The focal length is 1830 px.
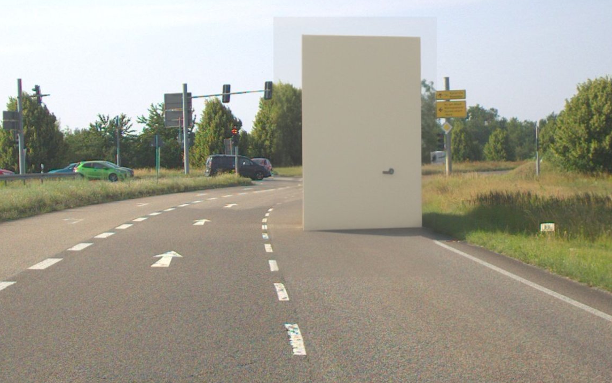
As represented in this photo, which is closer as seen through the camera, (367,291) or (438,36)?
(367,291)

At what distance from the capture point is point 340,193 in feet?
147

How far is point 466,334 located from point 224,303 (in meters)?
3.94

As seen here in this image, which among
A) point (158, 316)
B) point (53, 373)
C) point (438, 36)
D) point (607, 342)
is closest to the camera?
point (53, 373)

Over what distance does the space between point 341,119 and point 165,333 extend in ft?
73.8

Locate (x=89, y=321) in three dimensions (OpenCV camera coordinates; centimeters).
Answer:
(-207, 123, 1743)

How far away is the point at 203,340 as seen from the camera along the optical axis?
1575 centimetres

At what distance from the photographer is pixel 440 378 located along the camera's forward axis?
1317cm

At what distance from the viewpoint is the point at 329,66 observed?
3845 centimetres

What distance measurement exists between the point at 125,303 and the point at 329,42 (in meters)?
19.5

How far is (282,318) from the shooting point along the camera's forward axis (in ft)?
59.0

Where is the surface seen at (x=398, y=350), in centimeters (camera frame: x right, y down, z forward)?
(76, 130, 1505)

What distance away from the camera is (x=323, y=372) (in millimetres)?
13422

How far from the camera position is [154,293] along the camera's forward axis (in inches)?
832

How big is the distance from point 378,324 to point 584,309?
10.5ft

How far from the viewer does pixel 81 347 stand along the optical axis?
15.1 m

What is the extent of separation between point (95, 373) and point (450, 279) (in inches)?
461

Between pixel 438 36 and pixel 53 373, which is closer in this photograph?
pixel 53 373

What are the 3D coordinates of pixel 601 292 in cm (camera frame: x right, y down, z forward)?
(359, 122, 2237)

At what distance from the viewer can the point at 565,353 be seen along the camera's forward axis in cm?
1504

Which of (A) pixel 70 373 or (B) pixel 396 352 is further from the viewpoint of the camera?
(B) pixel 396 352

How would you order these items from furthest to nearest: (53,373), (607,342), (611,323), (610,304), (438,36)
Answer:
(438,36)
(610,304)
(611,323)
(607,342)
(53,373)

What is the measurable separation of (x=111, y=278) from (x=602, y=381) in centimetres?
1136
